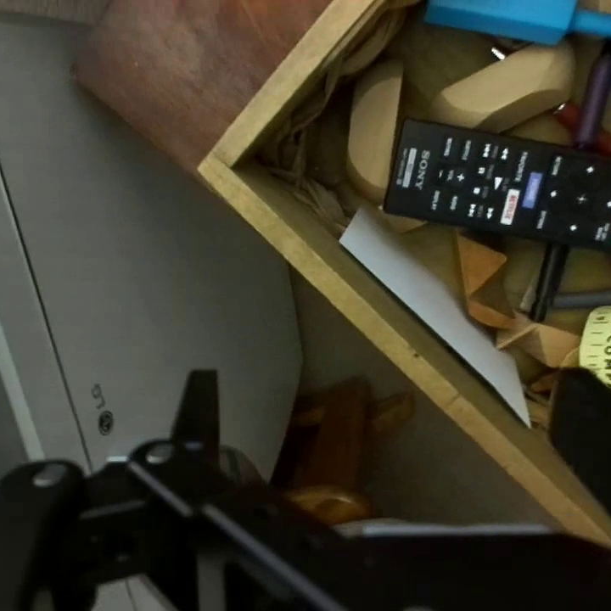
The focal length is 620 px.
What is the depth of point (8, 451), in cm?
33.1
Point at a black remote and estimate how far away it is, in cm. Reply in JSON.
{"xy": [533, 189], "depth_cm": 28.9}
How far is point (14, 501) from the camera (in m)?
0.100
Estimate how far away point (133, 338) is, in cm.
44.1
